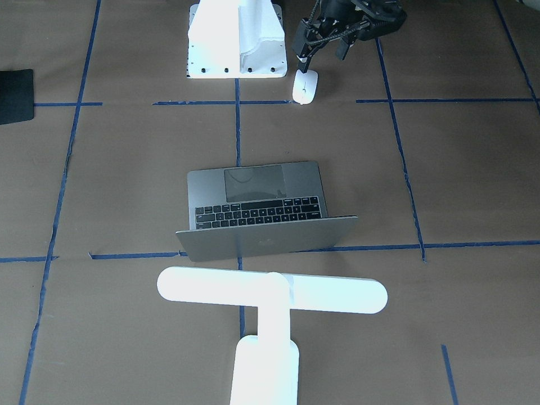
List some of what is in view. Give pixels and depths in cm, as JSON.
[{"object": "black mouse pad", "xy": [3, 97], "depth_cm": 97.0}, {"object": "grey open laptop", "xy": [220, 219], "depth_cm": 85.2}, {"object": "white desk lamp", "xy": [265, 369], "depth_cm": 42.3}]
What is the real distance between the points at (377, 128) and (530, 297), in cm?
50.4
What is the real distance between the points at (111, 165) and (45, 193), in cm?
15.5
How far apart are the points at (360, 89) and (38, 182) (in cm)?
82.3
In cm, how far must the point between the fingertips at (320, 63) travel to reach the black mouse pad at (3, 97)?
79.6
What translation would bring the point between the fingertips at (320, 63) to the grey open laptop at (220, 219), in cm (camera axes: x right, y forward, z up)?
-20.4, 12.2, -29.8
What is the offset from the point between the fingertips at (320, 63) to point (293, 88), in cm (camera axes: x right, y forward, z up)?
-3.2, 27.0, 3.4
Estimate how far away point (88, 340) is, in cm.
75.2
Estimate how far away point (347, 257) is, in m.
0.84
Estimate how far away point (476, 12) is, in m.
1.18
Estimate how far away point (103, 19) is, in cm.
109.0
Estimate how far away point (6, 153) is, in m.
0.91
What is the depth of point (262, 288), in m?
0.46
